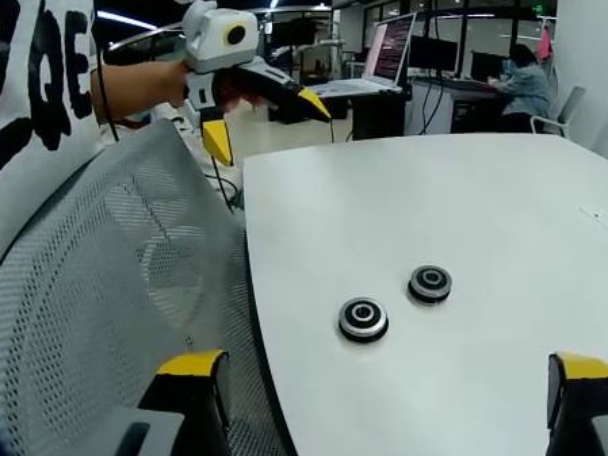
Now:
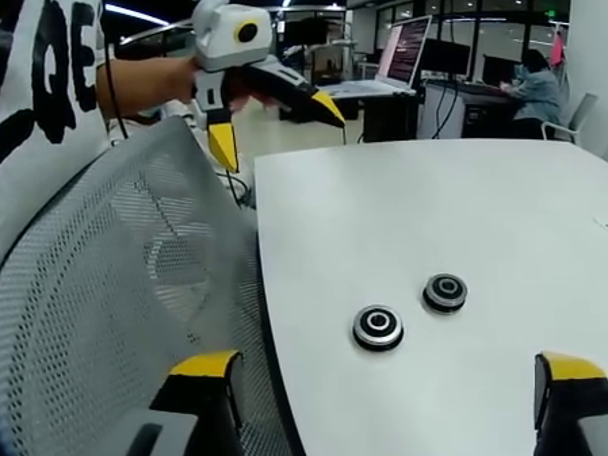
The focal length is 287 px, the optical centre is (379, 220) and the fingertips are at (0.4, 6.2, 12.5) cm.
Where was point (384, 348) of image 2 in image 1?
[369, 339]
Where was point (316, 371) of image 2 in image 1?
[303, 364]
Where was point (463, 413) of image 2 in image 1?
[451, 404]
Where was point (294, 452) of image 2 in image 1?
[286, 450]
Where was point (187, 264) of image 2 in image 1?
[179, 266]
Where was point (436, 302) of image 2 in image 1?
[421, 293]
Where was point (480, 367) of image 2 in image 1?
[466, 358]
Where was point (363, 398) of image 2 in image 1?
[350, 390]
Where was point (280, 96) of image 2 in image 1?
[269, 95]
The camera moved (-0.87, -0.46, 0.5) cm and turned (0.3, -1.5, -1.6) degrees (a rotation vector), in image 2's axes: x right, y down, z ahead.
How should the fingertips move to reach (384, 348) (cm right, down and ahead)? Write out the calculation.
Same point in image 1: (369, 339)
Lens distortion: too large to triangulate
Depth by eye: about 22.1 cm
Right of the camera: about 0.4 cm
Down from the camera: about 10.6 cm
From the fingertips = (right, down, depth) - fingertips = (0.4, 10.6, 22.1) - (0.4, 6.2, 12.5) = (0.0, 4.4, 9.6) cm
If I closed now, would that point be between the fingertips? no
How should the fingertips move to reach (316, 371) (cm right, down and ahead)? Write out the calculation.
Same point in image 1: (303, 364)
Lens distortion: too large to triangulate
Depth by eye: about 20.7 cm
Right of the camera: about -5.2 cm
Down from the camera: about 12.3 cm
From the fingertips = (right, down, depth) - fingertips = (-5.2, 12.3, 20.7) - (0.4, 6.2, 12.5) = (-5.6, 6.1, 8.2) cm
If I closed now, would that point be between the fingertips? no
